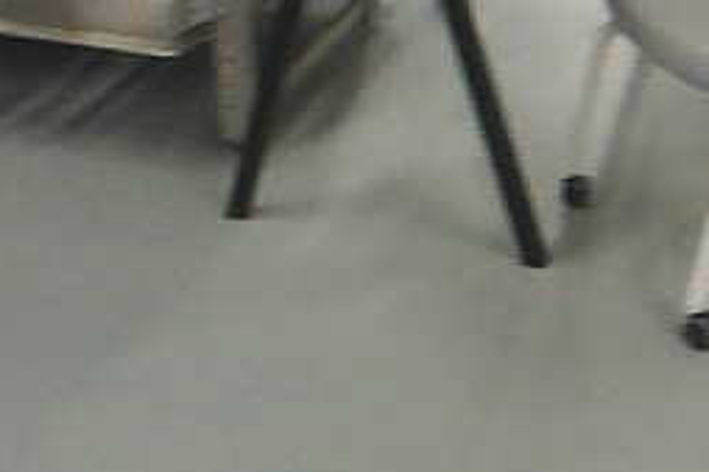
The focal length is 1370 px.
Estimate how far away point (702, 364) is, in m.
2.06
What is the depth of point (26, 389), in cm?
205.3
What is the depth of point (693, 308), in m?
2.20
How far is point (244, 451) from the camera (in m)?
1.93
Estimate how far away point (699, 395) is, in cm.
197.6
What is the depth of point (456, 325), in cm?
210.6
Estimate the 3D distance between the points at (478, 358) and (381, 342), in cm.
17.5
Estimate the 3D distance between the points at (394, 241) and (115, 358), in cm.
50.0
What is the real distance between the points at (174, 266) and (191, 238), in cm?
5.6
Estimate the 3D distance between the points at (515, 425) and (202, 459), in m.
0.44
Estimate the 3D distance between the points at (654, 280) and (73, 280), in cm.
97.7
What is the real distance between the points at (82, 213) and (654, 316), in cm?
105.7
